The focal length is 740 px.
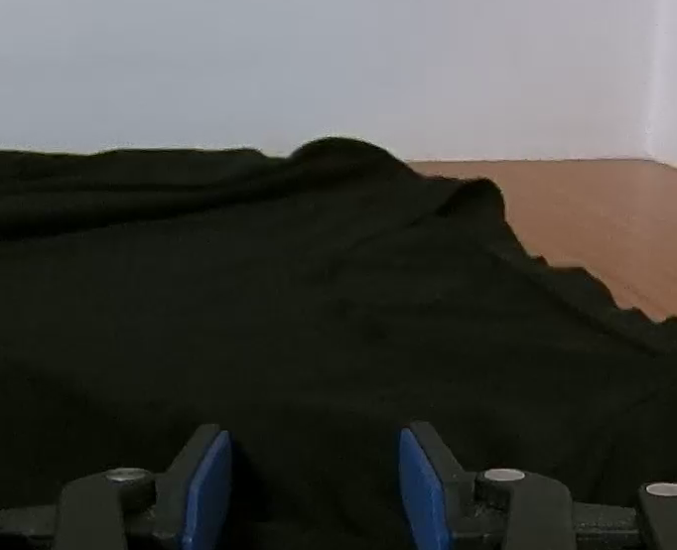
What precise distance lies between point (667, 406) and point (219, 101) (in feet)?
1.170

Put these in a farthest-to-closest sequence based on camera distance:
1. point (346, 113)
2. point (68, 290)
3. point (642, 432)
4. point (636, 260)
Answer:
point (346, 113) → point (636, 260) → point (68, 290) → point (642, 432)

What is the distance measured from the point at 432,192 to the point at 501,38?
0.180m

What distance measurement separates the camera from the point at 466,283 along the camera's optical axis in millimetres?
259

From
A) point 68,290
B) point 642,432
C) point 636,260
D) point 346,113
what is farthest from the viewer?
point 346,113

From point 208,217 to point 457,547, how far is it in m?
0.271

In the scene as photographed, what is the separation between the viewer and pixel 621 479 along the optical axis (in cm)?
14.5

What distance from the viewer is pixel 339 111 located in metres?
0.478

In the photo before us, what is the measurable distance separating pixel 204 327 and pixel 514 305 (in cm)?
10.1

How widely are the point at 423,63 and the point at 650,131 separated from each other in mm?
206

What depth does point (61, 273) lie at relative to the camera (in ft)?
0.809

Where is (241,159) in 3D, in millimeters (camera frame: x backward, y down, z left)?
(-403, -63, 53)

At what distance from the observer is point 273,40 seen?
44.9 cm

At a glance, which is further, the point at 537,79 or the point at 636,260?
the point at 537,79

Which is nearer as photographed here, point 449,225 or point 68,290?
point 68,290

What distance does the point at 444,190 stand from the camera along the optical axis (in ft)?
1.241

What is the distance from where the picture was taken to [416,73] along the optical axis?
48.5cm

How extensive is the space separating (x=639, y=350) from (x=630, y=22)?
40.3cm

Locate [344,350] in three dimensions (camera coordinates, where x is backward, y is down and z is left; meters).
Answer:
(-0.210, 0.021, -0.002)

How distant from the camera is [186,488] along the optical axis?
0.101 metres

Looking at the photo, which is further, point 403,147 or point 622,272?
point 403,147

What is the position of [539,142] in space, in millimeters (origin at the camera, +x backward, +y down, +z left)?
(-530, -98, -148)

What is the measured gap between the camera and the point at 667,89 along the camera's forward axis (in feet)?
1.731
